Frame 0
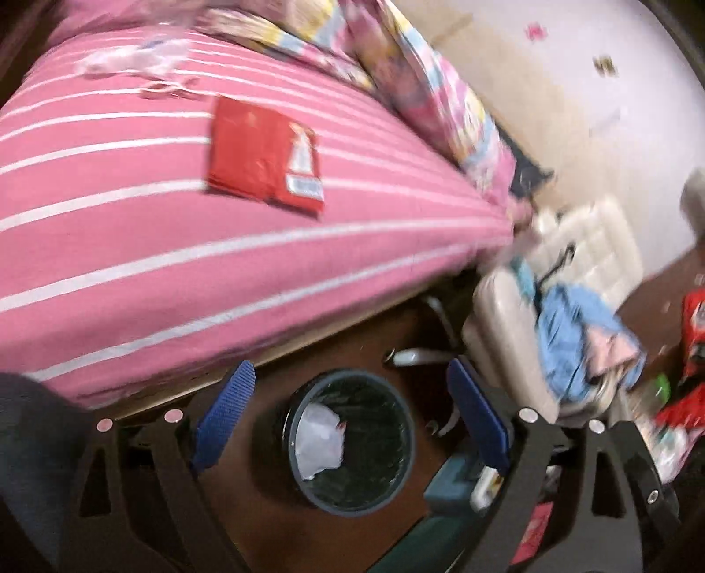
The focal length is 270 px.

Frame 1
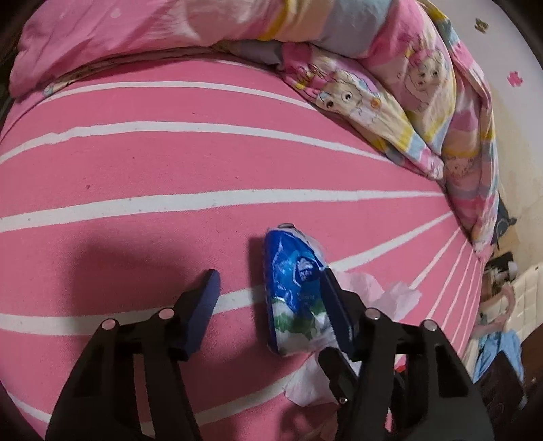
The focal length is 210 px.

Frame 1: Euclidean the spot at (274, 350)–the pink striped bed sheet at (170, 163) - 0.13 m.
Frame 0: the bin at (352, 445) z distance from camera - 0.56 m.
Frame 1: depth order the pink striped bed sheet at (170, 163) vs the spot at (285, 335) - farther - The pink striped bed sheet at (170, 163).
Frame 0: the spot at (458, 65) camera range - 1.33 m.
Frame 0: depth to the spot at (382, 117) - 0.65 m.
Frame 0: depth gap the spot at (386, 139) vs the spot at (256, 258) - 0.31 m.
